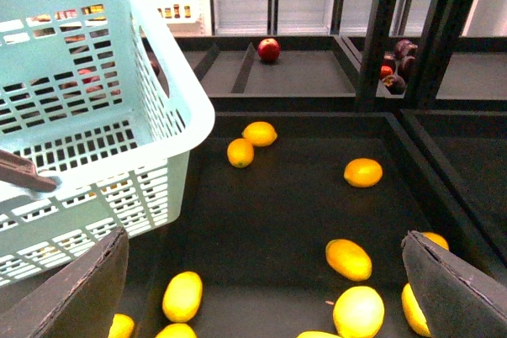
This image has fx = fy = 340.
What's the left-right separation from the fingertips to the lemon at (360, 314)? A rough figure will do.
Right by 16 cm.
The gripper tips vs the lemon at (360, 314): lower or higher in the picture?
Higher.
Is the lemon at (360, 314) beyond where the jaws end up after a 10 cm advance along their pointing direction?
Yes.
